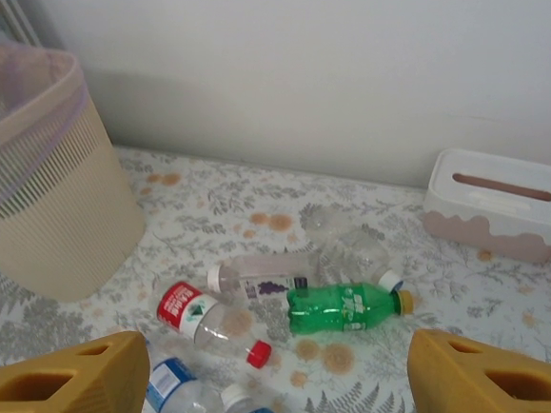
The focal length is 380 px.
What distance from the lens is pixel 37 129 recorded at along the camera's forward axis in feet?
1.40

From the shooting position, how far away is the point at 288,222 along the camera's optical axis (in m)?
0.65

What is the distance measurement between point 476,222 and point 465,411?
1.716ft

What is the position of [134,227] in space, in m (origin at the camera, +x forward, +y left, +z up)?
(0.640, 0.241, -0.037)

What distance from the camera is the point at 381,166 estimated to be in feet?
2.36

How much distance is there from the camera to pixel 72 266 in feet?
1.77

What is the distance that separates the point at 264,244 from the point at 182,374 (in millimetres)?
250

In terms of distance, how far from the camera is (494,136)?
602mm

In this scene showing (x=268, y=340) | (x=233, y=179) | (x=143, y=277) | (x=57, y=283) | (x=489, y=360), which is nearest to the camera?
(x=489, y=360)

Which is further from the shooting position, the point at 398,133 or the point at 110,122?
the point at 110,122

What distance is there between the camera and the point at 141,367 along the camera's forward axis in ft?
0.29

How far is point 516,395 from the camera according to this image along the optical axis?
0.07 meters

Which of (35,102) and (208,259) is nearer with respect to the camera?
(35,102)

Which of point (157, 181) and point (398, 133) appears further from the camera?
point (157, 181)

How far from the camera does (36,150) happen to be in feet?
1.42

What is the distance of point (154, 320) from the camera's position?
0.54 metres

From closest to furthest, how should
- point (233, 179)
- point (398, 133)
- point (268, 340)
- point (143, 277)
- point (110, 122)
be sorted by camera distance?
point (268, 340), point (143, 277), point (398, 133), point (233, 179), point (110, 122)

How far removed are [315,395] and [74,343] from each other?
350mm

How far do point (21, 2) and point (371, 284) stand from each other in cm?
82.1

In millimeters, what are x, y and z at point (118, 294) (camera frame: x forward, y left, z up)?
(582, 246, -138)

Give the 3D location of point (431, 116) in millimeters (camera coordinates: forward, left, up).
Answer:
(615, -256, 148)

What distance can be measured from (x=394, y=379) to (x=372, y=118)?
41.9 centimetres

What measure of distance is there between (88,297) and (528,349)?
2.039 ft
